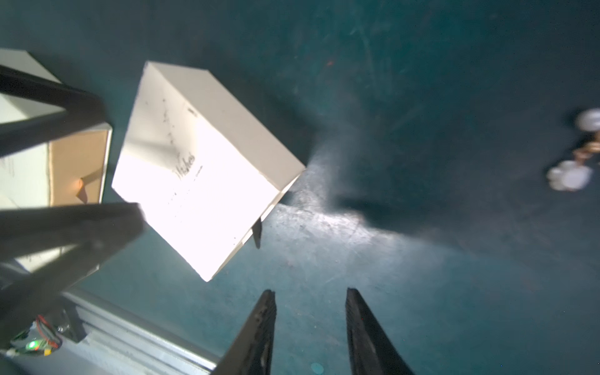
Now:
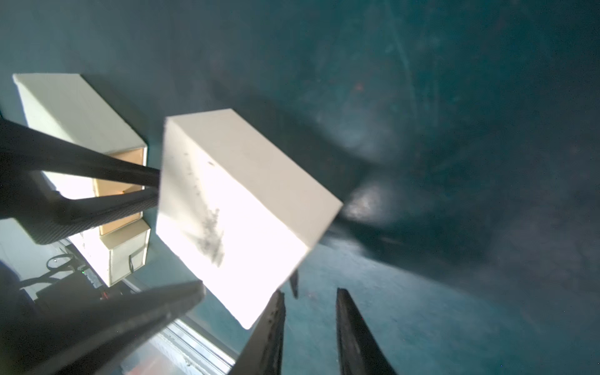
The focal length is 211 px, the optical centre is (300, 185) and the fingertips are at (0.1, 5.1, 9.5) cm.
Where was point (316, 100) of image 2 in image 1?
[294, 75]
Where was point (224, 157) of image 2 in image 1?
[203, 107]
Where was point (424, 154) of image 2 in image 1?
[382, 116]
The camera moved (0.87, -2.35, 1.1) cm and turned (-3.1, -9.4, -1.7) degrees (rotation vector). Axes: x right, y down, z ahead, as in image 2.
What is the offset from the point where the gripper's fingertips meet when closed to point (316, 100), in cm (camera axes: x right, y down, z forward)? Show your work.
In image 1: (294, 75)
Lens distortion: small
With the camera's turn undone = (294, 75) rotated by (3.1, 9.4, 1.7) degrees = (333, 59)
Parallax in y = 59 − 100 = -41 px
Pixels from centre = 59 − 185 = -126 px
Depth = (focal length × move down − pixels from centre × move ahead) / parallax = (211 × (-2.35) − (-126) × 1.1) / (-41) = (-495.85 − (-138.6)) / (-41) = -357.25 / (-41) = 8.7 cm
Right of the camera ≈ 0.7 cm
Down from the camera ≈ -3.3 cm
Offset = (right, down, depth) − fingertips = (0.7, -3.3, 8.7) − (0.1, 5.1, 9.5) = (0.6, -8.4, -0.8) cm
Is that point where the fingertips would close? no
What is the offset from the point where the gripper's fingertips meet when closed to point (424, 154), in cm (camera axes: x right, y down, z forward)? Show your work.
In image 1: (382, 116)
Lens distortion: small, but non-square pixels can throw off triangulation
Depth ≈ 8.2 cm
Right of the camera = (x − centre x) × depth / focal length = (424 − 300) × 8.2 / 211 = 4.8 cm
Down from the camera = (y − centre y) × depth / focal length = (154 − 185) × 8.2 / 211 = -1.2 cm
Offset = (right, down, depth) − fingertips = (4.8, -1.2, 8.2) − (0.1, 5.1, 9.5) = (4.7, -6.3, -1.3) cm
Is that point where the fingertips would close? no
